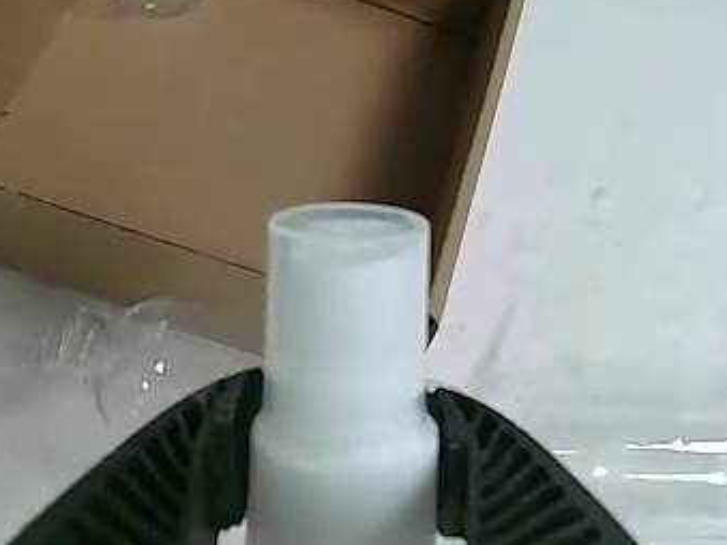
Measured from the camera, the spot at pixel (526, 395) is 0.303 m away.
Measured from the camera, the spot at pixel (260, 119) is 0.330 m away.
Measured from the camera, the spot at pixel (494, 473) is 0.115 m away.
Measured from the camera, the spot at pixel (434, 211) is 0.318 m away.
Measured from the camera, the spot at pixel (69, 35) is 0.331 m away.
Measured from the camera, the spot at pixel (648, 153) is 0.355 m away.
